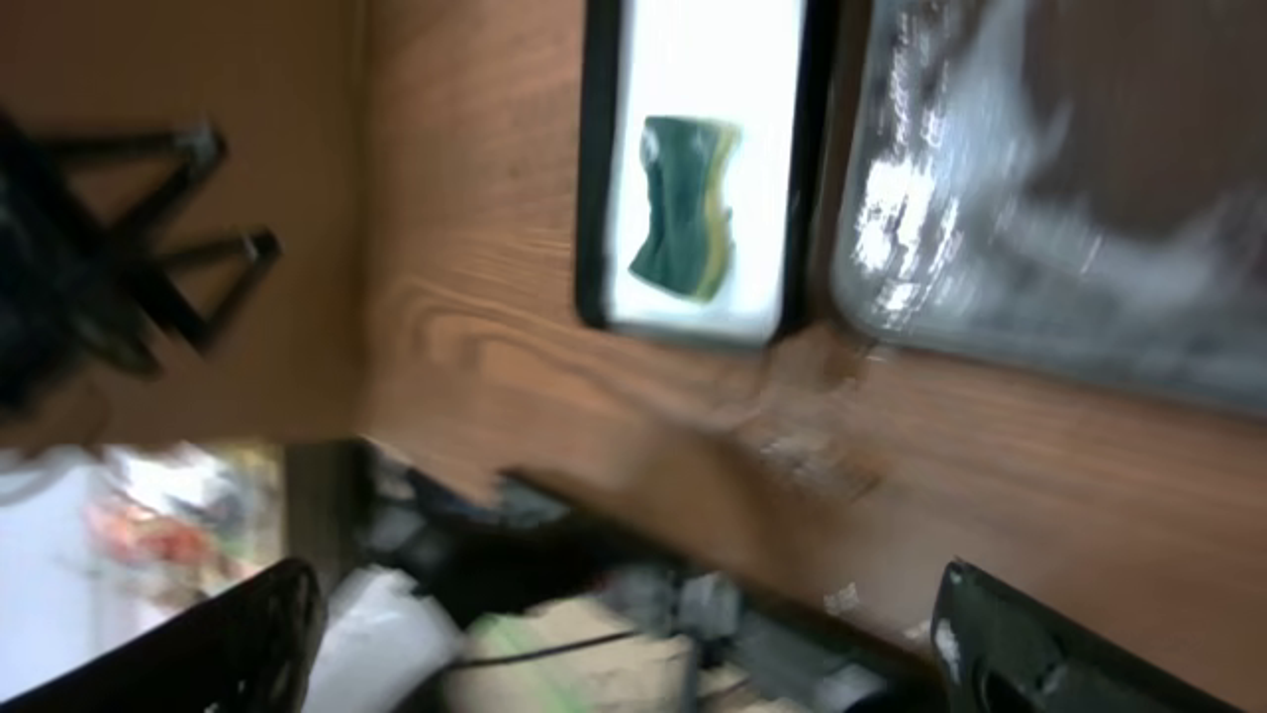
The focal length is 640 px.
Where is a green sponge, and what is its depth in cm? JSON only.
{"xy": [680, 264], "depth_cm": 43.8}
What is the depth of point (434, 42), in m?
0.704
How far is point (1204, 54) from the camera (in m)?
0.249
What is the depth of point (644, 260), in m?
0.459
